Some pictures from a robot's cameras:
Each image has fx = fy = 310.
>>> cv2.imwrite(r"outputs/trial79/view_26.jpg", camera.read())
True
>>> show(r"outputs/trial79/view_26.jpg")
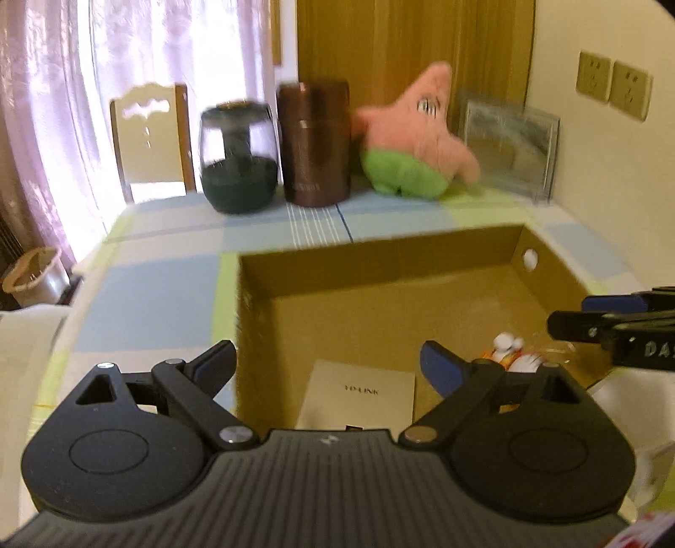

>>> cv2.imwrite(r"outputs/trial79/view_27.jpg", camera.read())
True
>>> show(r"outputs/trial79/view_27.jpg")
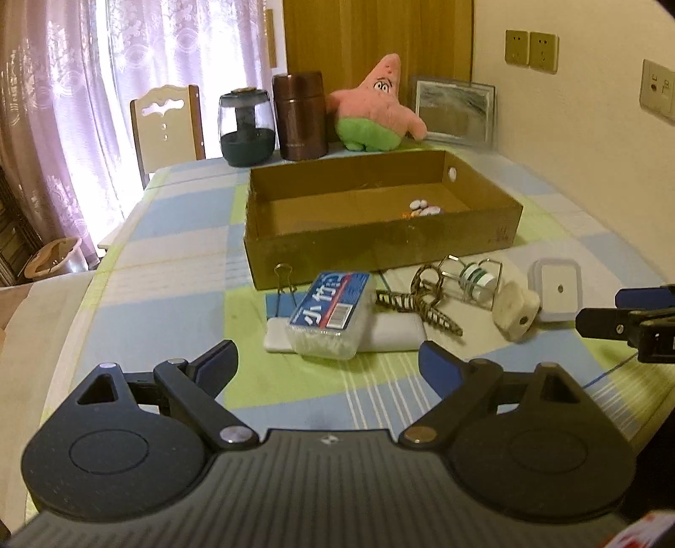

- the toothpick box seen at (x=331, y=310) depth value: 253mm.
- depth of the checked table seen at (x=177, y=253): 400mm.
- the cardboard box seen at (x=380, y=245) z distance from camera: 332mm.
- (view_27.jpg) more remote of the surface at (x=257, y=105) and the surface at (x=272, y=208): The surface at (x=257, y=105).
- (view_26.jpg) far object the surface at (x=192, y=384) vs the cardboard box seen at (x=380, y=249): The cardboard box seen at (x=380, y=249).
